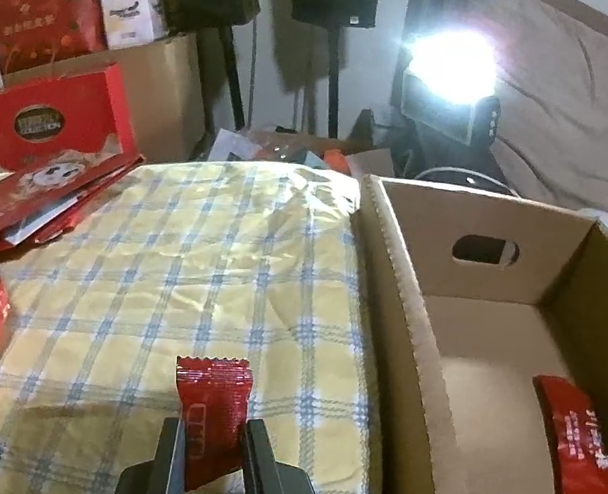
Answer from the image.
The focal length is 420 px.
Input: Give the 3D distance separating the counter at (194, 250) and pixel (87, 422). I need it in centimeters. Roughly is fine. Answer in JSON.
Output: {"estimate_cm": 14}
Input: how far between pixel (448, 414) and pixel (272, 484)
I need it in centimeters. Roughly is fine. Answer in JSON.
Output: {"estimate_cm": 9}
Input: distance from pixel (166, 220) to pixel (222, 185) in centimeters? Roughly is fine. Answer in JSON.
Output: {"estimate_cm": 7}
